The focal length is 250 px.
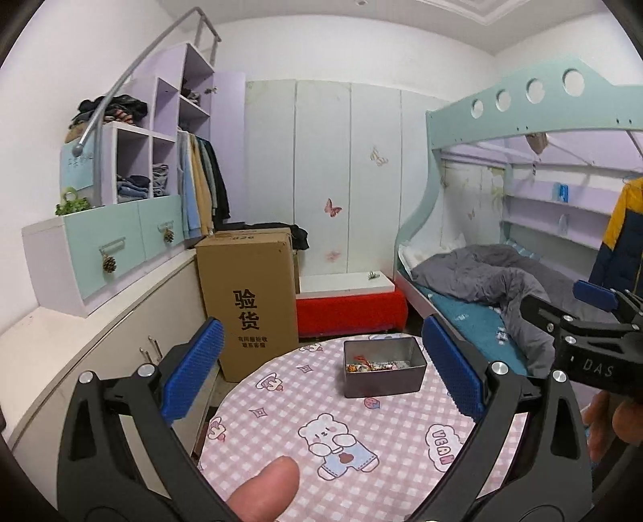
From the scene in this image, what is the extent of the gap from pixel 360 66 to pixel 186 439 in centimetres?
244.6

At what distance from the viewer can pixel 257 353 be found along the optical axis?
1173mm

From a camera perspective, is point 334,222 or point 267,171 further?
point 334,222

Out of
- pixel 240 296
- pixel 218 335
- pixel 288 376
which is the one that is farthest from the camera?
pixel 240 296

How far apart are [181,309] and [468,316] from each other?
4.380 ft

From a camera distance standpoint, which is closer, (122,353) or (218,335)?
(218,335)

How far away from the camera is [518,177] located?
1647mm

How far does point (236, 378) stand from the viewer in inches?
47.34

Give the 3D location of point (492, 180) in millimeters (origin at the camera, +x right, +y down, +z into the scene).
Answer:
(1506, -602, 1775)

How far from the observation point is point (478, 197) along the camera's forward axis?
180.4 centimetres

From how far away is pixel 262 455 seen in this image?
0.257 meters

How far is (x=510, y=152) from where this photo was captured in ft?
4.333

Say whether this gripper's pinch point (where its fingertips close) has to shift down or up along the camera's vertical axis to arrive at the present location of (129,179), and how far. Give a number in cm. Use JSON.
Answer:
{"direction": "up", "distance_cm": 30.3}

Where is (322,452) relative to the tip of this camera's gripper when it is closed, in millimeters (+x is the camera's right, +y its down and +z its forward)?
(0, 261, 138)

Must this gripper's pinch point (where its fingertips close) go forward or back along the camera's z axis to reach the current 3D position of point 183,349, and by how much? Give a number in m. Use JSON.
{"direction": "back", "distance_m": 0.049}

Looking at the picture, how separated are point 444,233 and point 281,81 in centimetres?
171.6

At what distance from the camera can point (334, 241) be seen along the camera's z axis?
70.90 inches

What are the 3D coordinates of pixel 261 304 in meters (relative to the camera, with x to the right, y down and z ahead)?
(-0.288, 0.264, 1.111)

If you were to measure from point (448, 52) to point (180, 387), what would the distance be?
257.0cm

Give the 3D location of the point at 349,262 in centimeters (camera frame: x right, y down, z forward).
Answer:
(19.4, 10.6, 185.0)

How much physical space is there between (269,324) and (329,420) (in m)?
0.860

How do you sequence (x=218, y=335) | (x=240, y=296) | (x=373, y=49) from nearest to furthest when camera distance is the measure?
(x=218, y=335), (x=240, y=296), (x=373, y=49)

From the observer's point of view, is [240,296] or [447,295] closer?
[240,296]

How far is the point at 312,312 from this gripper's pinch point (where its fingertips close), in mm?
1441

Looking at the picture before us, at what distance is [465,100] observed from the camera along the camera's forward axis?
1115 millimetres

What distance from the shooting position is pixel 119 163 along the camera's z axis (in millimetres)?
754

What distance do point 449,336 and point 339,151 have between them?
1709 millimetres
